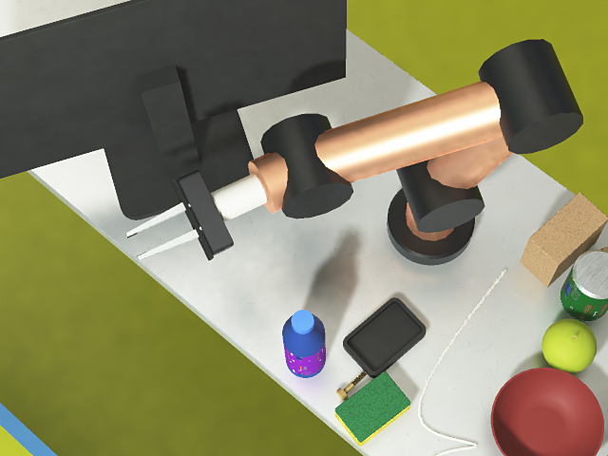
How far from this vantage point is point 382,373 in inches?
67.73

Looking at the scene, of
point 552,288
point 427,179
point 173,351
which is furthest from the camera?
point 173,351

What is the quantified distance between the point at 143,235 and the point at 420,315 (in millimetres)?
440

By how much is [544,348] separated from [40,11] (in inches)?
38.94

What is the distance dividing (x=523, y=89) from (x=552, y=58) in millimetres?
63

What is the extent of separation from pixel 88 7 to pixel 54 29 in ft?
1.787

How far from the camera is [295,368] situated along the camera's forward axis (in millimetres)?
1718

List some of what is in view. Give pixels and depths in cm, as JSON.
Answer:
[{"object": "can", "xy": [587, 287], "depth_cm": 168.3}, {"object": "bolt", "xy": [344, 391], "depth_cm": 172.8}]

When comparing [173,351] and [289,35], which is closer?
[289,35]

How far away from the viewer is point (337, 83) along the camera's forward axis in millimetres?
1940

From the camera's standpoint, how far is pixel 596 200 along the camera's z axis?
2630 millimetres

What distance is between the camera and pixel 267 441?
8.029 feet

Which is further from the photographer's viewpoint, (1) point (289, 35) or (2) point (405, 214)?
(2) point (405, 214)

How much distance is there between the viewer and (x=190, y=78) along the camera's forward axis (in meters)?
1.683

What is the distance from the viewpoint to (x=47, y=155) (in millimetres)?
1752

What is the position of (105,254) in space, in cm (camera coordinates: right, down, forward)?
(-43.0, 5.7, 261.1)

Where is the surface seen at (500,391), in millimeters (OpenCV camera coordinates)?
(276, 231, 1695)

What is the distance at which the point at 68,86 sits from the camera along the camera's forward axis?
160.5cm
